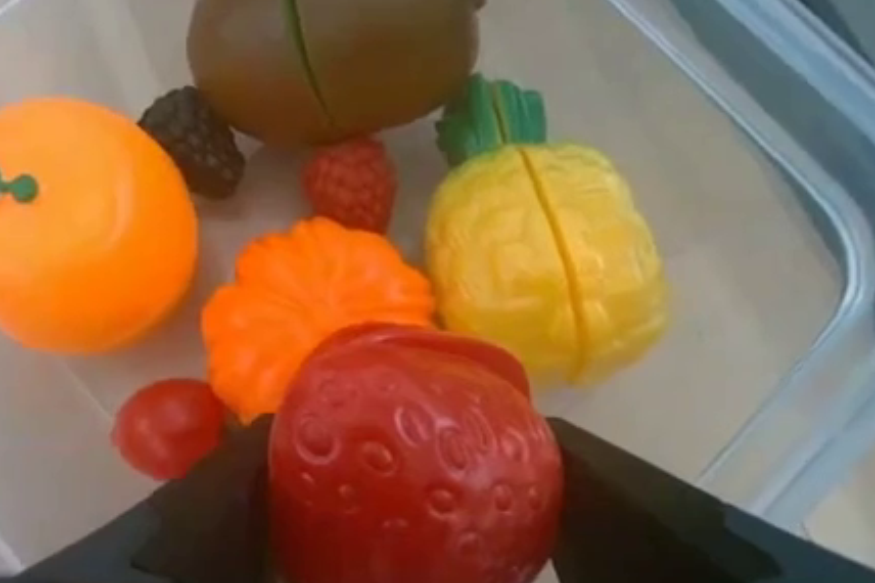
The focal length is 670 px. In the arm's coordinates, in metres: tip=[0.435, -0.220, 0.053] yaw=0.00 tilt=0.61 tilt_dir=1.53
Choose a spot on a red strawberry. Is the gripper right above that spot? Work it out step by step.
Red strawberry: at (409, 489)
Going straight down, the gripper lands at: (412, 463)
Offset right in the image: about -0.003 m
Offset up in the image: about -0.006 m
Image right, in the arm's axes = (cos(yaw), sin(yaw)) = (cos(0.00), sin(0.00)) = (1.000, 0.000)
Image up, in the arm's axes = (-sin(yaw), cos(yaw)) = (0.000, 1.000)
Move = offset right * image right + offset up * image up = -0.003 * (1.000, 0.000) + (-0.006) * (0.000, 1.000) = (-0.003, -0.006) m
Target = tip + move = (0.435, -0.220) + (-0.003, -0.006) = (0.432, -0.226) m
Distance to move = sqrt((-0.003)^2 + (-0.006)^2) = 0.007 m
Lined up (within 0.02 m)? 0.007 < 0.02, so yes
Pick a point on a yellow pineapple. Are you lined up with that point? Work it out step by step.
Yellow pineapple: at (544, 254)
Going straight down, the gripper lands at: (412, 463)
Offset right in the image: about 0.030 m
Offset up in the image: about 0.043 m
Image right, in the arm's axes = (cos(yaw), sin(yaw)) = (cos(0.00), sin(0.00)) = (1.000, 0.000)
Image up, in the arm's axes = (-sin(yaw), cos(yaw)) = (0.000, 1.000)
Move = offset right * image right + offset up * image up = 0.030 * (1.000, 0.000) + 0.043 * (0.000, 1.000) = (0.030, 0.043) m
Target = tip + move = (0.435, -0.220) + (0.030, 0.043) = (0.465, -0.177) m
Distance to move = sqrt(0.030^2 + 0.043^2) = 0.052 m
Lined up (within 0.02 m)? 0.052 >= 0.02, so no
